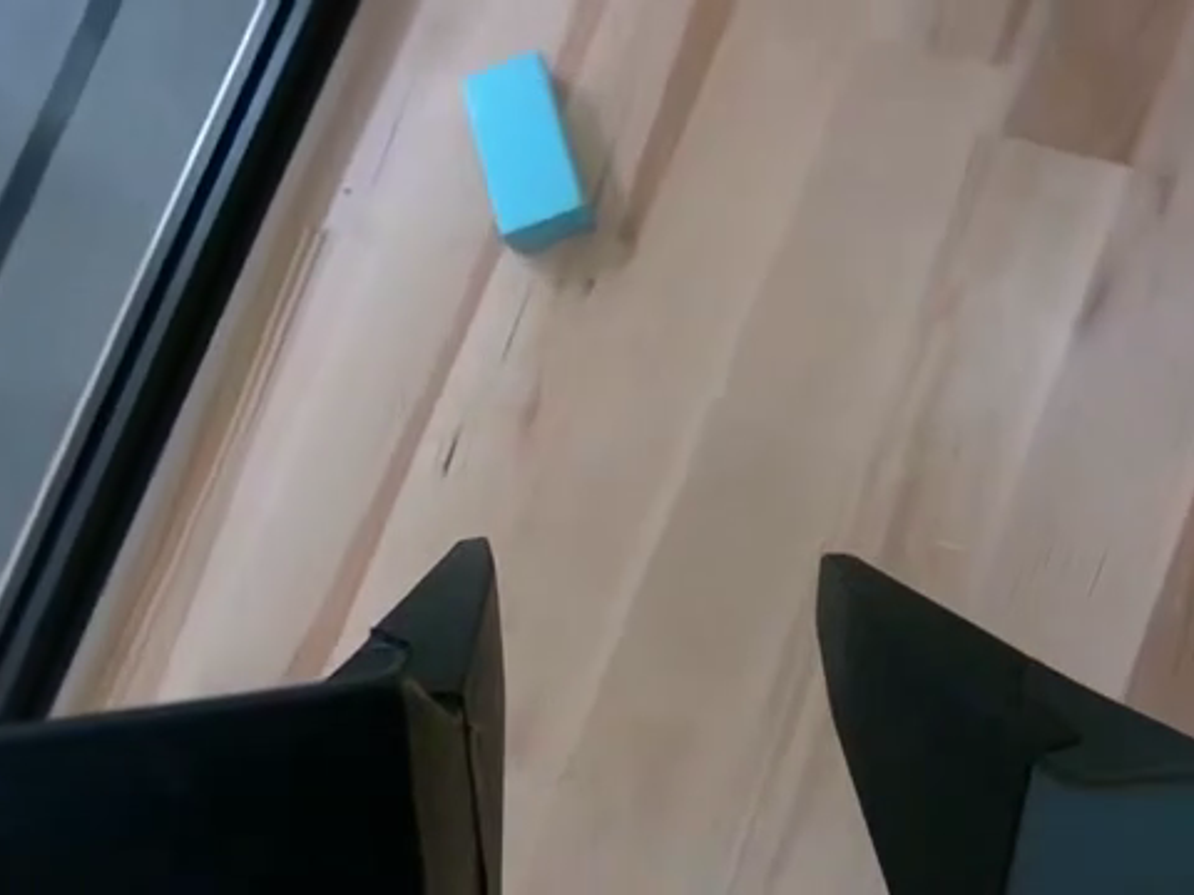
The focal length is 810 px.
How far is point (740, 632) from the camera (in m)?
0.233
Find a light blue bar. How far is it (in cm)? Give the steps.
Location: (516, 125)
Endpoints: (497, 65), (551, 243)
Size in pixels = sqrt((551 - 497)**2 + (243 - 65)**2) = 186 px
True size ~ 6.4 cm
Distance = focal length * true size / size in pixels = 810 * 6.4 / 186 = 27.9 cm
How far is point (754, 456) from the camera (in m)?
0.241
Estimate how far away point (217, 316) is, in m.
0.289
